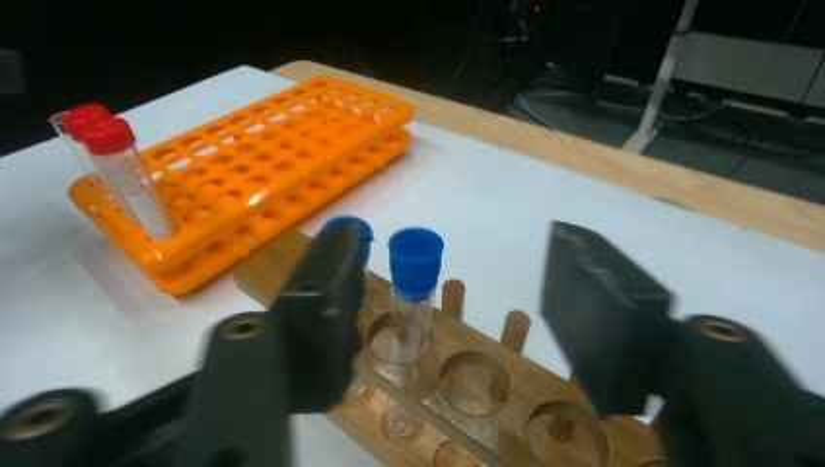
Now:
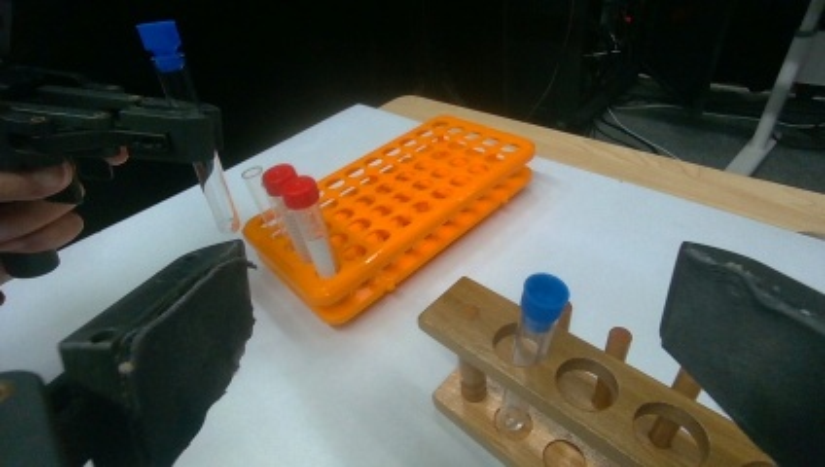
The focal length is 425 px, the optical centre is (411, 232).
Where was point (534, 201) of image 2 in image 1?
[413, 166]
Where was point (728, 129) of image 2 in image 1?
[620, 118]
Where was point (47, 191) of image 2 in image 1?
out of view
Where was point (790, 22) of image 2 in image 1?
[669, 21]
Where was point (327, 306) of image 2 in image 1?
[163, 273]
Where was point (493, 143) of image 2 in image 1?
[371, 104]
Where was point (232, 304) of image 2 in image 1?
on the gripper
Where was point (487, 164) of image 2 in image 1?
[361, 125]
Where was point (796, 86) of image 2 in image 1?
[674, 82]
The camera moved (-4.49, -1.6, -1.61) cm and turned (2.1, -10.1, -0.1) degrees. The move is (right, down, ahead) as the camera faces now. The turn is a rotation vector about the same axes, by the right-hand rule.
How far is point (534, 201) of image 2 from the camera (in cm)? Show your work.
Match in image 1: (413, 166)
Lens distortion: small
Without the rotation = (413, 166) rotated by (-2.1, 10.1, 0.1) degrees = (489, 181)
Disparity in x = 489 - 534 = -45 px
Pixels from centre = 489 - 411 = 78 px
Depth = (focal length * move right - pixels from centre * move ahead) / disparity = (425 * (-4.49) - 78 * (-1.61)) / (-45) = (-1908.25 - (-125.58)) / (-45) = -1782.67 / (-45) = 39.6 cm
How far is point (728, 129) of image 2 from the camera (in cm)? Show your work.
Match in image 1: (620, 118)
Lens distortion: small
Without the rotation = (620, 118) rotated by (-2.1, 10.1, 0.1) degrees = (721, 123)
Disparity in x = 721 - 728 = -7 px, too small to triangulate
Estimated depth: about 159.1 cm
